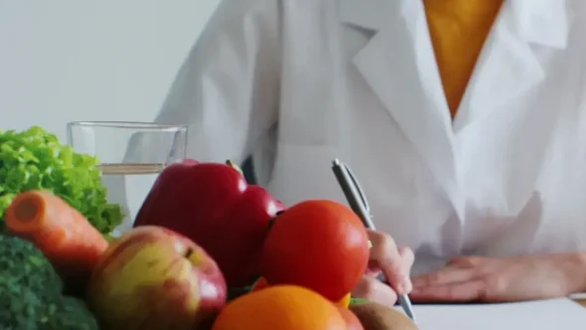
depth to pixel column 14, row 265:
812 millimeters
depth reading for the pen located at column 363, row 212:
1112 millimeters
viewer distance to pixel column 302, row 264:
897 millimeters
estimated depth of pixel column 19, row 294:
806 millimeters
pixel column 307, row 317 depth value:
834 millimeters
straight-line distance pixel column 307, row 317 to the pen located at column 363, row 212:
287 millimeters
